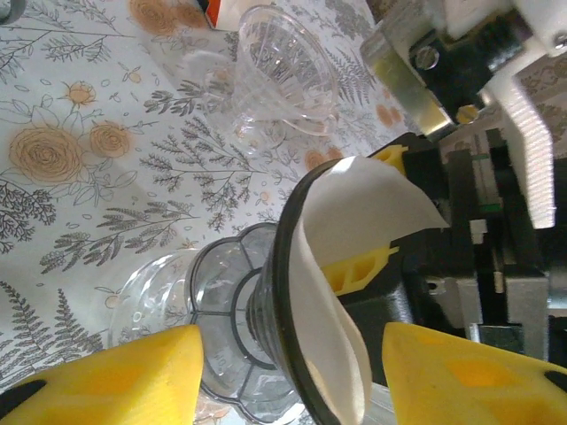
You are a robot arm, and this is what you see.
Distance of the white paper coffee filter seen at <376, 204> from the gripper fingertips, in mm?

74 millimeters.

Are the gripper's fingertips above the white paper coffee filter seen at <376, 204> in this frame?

No.

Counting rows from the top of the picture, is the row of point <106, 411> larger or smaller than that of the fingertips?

Larger.

